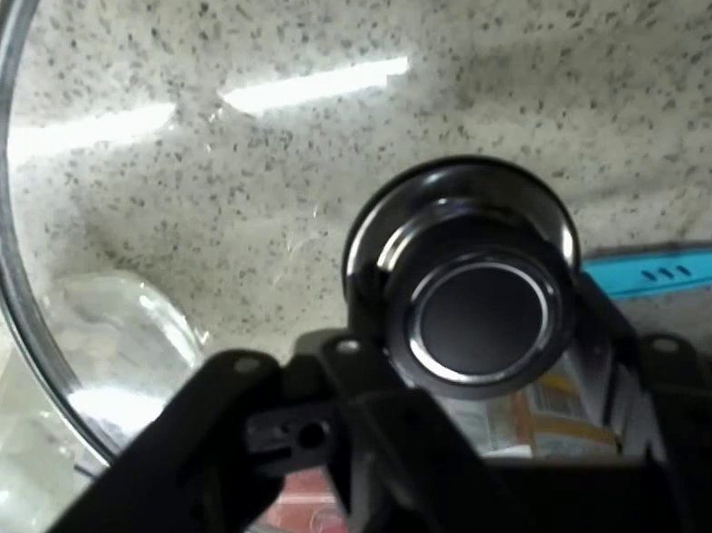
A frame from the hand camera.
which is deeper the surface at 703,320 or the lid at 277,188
the surface at 703,320
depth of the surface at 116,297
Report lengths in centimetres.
about 32.3 centimetres
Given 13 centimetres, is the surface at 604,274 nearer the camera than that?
nope
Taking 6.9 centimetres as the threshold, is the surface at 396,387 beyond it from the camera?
yep
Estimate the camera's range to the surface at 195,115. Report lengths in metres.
about 0.262 metres
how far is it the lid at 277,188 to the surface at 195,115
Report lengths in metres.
about 0.047 metres
